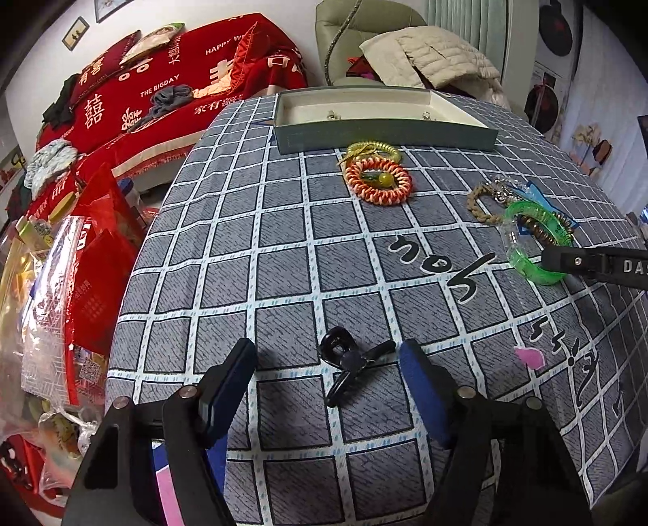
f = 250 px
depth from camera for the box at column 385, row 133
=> approximately 241mm
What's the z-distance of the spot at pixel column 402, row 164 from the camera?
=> approximately 228mm
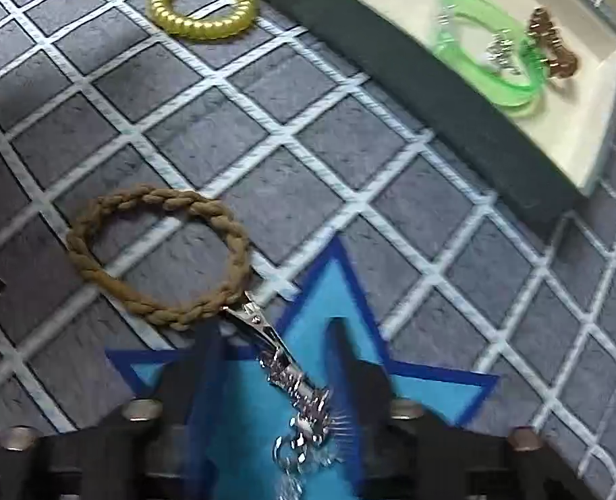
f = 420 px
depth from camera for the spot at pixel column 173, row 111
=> approximately 151mm
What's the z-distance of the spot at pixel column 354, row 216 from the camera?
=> approximately 152mm
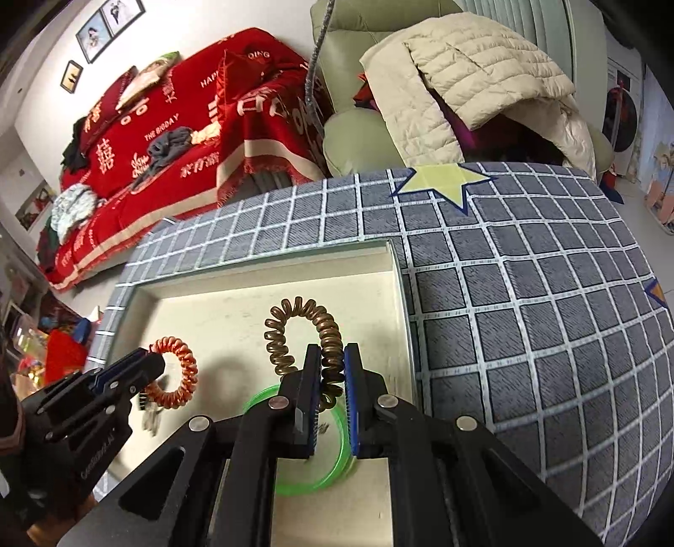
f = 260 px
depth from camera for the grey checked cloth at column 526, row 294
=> approximately 159mm
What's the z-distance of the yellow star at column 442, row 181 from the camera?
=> approximately 254mm
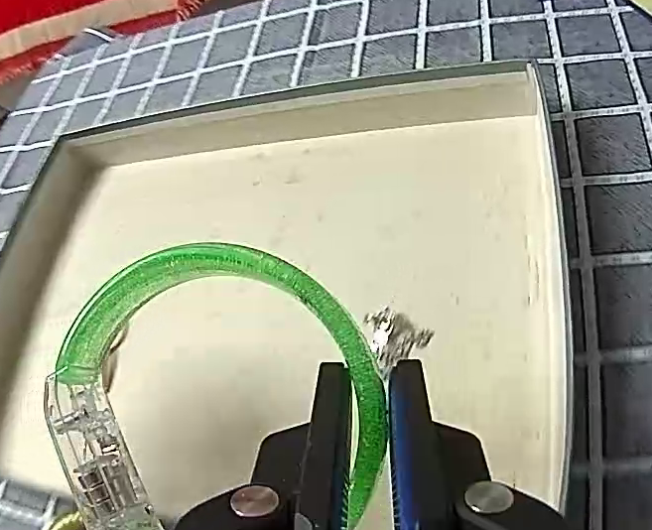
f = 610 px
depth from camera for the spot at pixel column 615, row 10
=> approximately 307mm
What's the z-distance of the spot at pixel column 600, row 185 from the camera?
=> approximately 251mm
